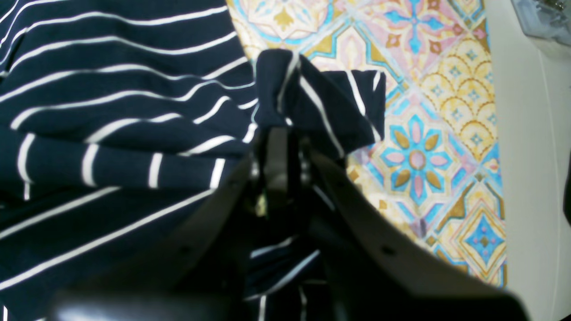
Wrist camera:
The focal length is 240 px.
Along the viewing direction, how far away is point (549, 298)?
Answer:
0.219 metres
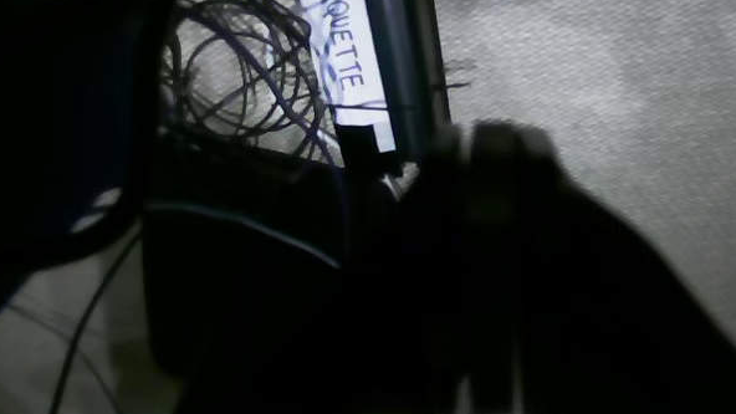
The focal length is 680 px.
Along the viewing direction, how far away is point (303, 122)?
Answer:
0.702 metres
